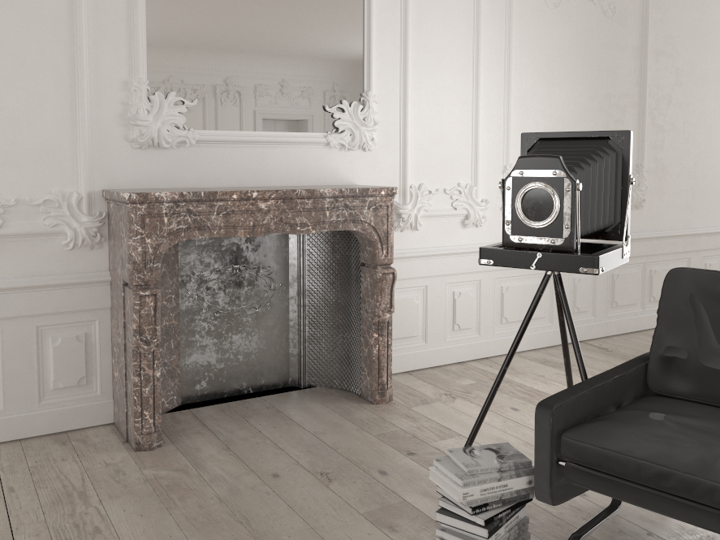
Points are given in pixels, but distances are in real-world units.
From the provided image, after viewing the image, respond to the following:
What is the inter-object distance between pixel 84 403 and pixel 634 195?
430cm

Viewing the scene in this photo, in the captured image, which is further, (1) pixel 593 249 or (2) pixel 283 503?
(1) pixel 593 249

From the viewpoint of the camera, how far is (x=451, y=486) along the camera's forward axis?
246cm

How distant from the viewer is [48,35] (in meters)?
3.42

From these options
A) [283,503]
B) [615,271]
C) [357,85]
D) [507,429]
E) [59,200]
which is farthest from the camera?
[615,271]

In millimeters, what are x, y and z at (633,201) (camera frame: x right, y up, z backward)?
(2167, 544, -5720)

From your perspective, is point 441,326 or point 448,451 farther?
point 441,326

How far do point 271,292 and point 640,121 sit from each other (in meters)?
3.36

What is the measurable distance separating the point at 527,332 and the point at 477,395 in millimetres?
1151

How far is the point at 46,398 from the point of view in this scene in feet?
12.0

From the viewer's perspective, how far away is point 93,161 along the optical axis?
3.61 meters

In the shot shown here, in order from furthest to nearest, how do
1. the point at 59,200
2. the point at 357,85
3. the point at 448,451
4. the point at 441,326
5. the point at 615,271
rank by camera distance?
the point at 615,271 → the point at 441,326 → the point at 357,85 → the point at 59,200 → the point at 448,451

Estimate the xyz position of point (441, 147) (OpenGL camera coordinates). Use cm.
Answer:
(54, 81, -474)

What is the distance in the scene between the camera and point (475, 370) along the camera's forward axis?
485 centimetres

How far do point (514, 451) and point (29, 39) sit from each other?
2881 mm

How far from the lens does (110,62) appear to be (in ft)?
11.8

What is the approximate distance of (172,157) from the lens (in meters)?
3.82

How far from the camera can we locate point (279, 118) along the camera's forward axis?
162 inches

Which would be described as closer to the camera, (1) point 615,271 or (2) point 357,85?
(2) point 357,85

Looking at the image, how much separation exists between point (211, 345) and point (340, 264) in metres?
0.89

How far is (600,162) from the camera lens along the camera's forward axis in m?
3.09

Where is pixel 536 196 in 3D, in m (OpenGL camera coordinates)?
(0.73, 0.31, -2.97)

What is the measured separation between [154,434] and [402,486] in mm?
1231
